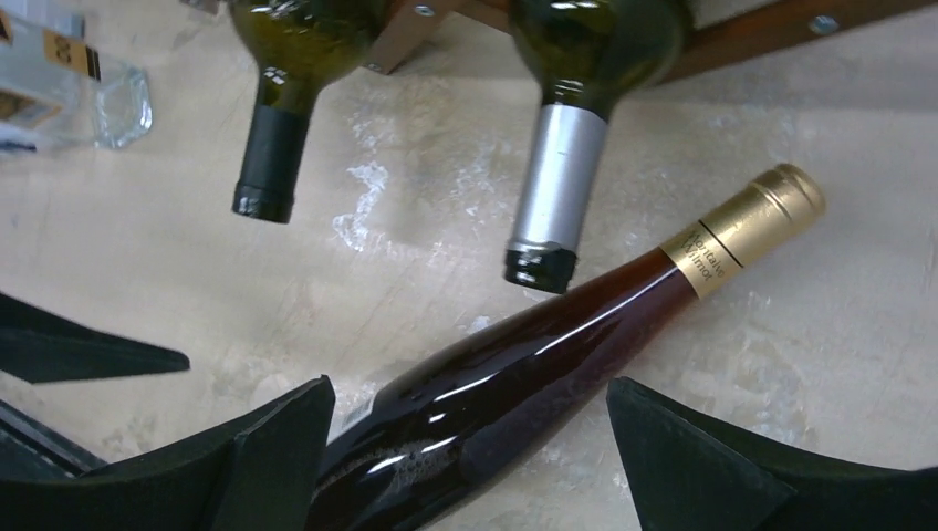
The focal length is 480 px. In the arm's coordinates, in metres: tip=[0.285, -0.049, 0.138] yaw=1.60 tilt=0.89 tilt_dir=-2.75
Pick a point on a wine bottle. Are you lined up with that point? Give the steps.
Wine bottle: at (308, 38)
Where the gripper would land, going straight down: (526, 367)
Gap right in the picture ≈ -0.101 m
Gap up in the picture ≈ 0.154 m
Picture right, in the arm's axes = (cos(yaw), sin(yaw)) = (cos(1.60), sin(1.60)) = (-0.029, 1.000)
Picture up, in the arm's axes = (-sin(yaw), cos(yaw)) = (-1.000, -0.029)
Move = gap right * picture right + gap up * picture up = -0.101 * (-0.029, 1.000) + 0.154 * (-1.000, -0.029) = (-0.151, -0.105) m
New position = tip + move = (0.285, -0.049) + (-0.151, -0.105) = (0.134, -0.154) m
Distance to move = sqrt((-0.151)^2 + (-0.105)^2) = 0.184 m
Lined up (within 0.02 m)? 0.184 >= 0.02, so no
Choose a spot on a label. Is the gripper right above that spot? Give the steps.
Label: at (66, 50)
Where the gripper would land, going straight down: (526, 367)
Gap right in the picture ≈ -0.356 m
Gap up in the picture ≈ 0.216 m
Picture right, in the arm's axes = (cos(yaw), sin(yaw)) = (cos(1.60), sin(1.60)) = (-0.029, 1.000)
Picture up, in the arm's axes = (-sin(yaw), cos(yaw)) = (-1.000, -0.029)
Move = gap right * picture right + gap up * picture up = -0.356 * (-0.029, 1.000) + 0.216 * (-1.000, -0.029) = (-0.206, -0.362) m
New position = tip + move = (0.285, -0.049) + (-0.206, -0.362) = (0.079, -0.411) m
Distance to move = sqrt((-0.206)^2 + (-0.362)^2) = 0.417 m
Lined up (within 0.02 m)? 0.417 >= 0.02, so no
